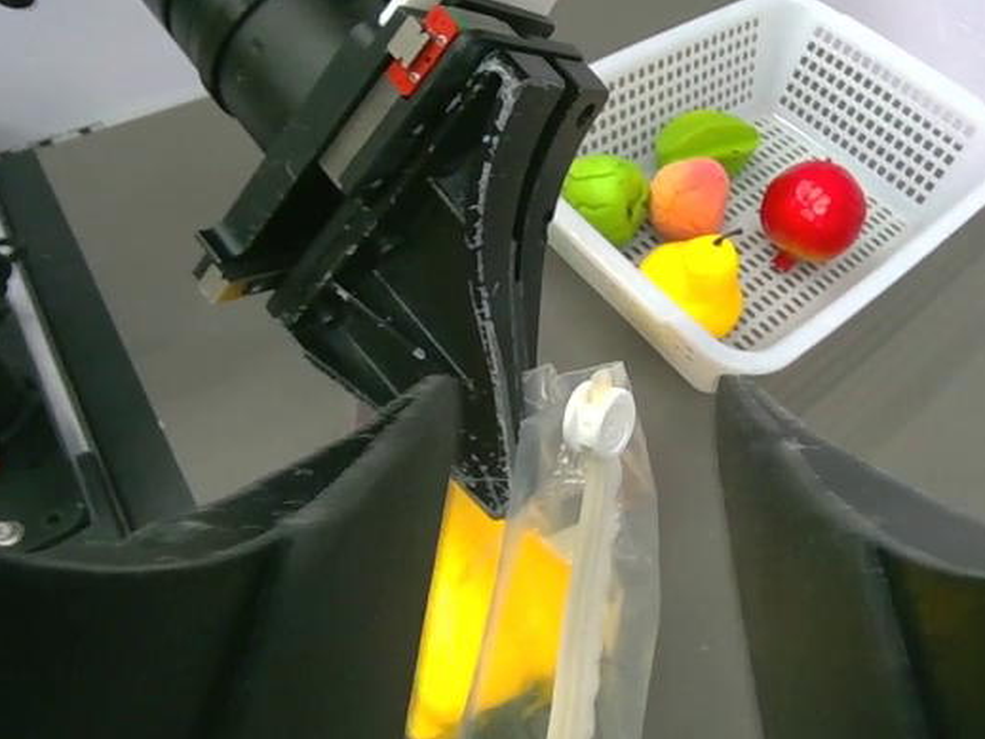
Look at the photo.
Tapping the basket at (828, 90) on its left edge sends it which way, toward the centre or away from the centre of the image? Away from the centre.
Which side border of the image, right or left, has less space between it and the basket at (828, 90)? Right.
